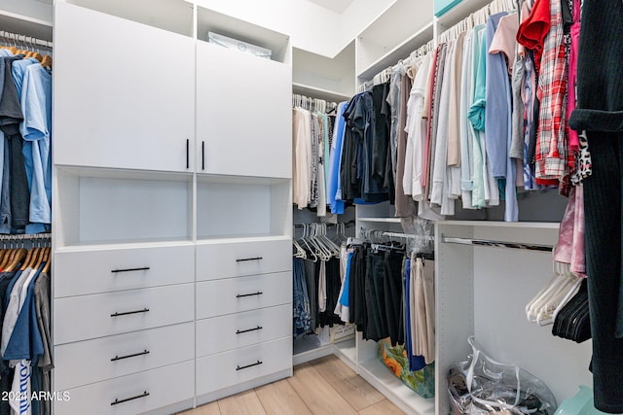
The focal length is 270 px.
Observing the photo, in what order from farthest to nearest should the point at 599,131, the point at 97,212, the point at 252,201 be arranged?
1. the point at 252,201
2. the point at 97,212
3. the point at 599,131

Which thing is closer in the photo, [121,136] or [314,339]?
[121,136]

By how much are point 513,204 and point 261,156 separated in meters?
1.37

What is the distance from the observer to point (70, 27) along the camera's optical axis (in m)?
1.32

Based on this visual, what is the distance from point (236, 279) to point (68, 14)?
5.23ft

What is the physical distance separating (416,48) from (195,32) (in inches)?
52.0

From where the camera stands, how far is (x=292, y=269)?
6.23ft

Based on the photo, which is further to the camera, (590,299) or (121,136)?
(121,136)

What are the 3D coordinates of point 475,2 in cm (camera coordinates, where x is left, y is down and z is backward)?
(-76, -95, -126)

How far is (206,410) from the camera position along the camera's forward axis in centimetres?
154

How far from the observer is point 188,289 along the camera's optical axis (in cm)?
153

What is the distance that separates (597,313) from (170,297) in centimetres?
170

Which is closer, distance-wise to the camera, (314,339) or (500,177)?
(500,177)

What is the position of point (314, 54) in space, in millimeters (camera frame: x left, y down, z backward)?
(-27, -1204, -2141)

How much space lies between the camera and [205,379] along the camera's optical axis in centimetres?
157

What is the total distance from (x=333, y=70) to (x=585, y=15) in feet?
6.42

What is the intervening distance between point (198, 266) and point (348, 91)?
1980 mm

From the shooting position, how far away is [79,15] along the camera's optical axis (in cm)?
134

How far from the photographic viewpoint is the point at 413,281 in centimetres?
141

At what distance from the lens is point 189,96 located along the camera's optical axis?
1.58m

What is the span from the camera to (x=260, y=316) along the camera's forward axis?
1741 millimetres

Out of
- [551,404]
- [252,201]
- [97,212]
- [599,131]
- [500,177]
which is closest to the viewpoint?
[599,131]

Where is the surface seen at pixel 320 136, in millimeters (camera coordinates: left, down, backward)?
(-69, -529, -2021)
